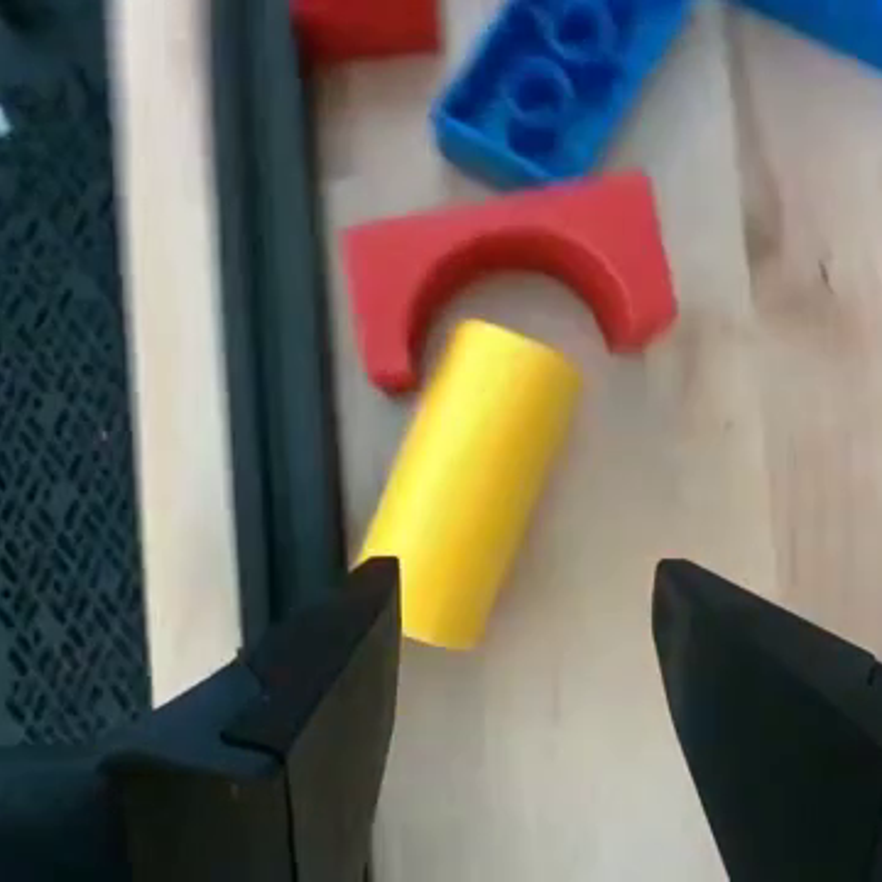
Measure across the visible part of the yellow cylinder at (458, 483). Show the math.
True size ≈ 2.8 cm
Endpoints: (398, 458), (529, 513)
Size in pixels = sqrt((529 - 398)^2 + (513 - 458)^2) = 142 px
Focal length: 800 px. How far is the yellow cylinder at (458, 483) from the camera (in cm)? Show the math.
Distance = focal length * true size / size in pixels = 800 * 2.8 / 142 = 15.8 cm
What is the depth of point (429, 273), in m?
0.151
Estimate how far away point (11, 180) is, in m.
0.461
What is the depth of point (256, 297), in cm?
16.4
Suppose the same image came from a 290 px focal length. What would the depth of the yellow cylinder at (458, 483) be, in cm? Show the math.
Distance = focal length * true size / size in pixels = 290 * 2.8 / 142 = 5.7 cm
